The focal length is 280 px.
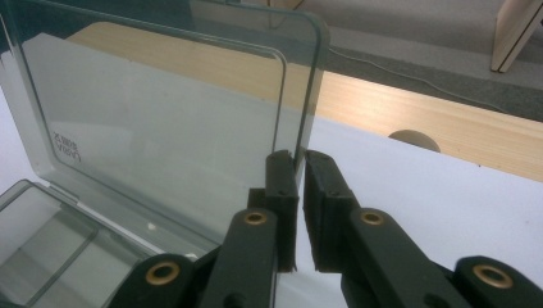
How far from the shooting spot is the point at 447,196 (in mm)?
209

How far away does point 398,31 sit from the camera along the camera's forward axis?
1480 mm

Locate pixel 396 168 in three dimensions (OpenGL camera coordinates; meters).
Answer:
(0.103, -0.012, -0.228)

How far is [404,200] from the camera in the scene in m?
0.210

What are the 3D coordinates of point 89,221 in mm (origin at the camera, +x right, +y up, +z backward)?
(-143, -53, -218)

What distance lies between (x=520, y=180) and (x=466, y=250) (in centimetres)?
8.1

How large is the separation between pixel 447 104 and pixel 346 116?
0.109 m

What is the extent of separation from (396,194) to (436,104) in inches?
5.61

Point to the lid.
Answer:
(159, 128)

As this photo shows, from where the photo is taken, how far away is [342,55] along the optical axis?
1369 mm

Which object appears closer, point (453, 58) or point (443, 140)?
point (443, 140)

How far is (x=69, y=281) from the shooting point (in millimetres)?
191

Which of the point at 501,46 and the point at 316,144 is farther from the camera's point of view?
the point at 501,46

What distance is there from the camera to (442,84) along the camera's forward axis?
1.201m

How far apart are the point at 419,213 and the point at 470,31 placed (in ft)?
5.495

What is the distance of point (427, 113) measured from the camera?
289 millimetres

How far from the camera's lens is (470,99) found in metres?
1.129

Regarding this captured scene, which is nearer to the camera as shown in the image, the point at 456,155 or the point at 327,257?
the point at 327,257
